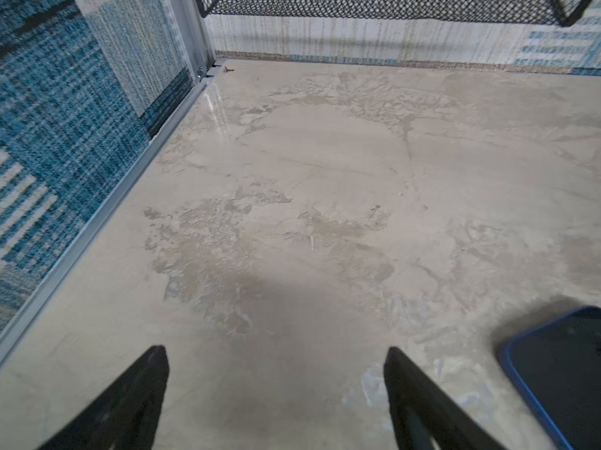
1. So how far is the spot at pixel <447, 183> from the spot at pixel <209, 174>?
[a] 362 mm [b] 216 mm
b
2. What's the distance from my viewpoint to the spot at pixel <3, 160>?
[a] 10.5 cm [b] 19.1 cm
b
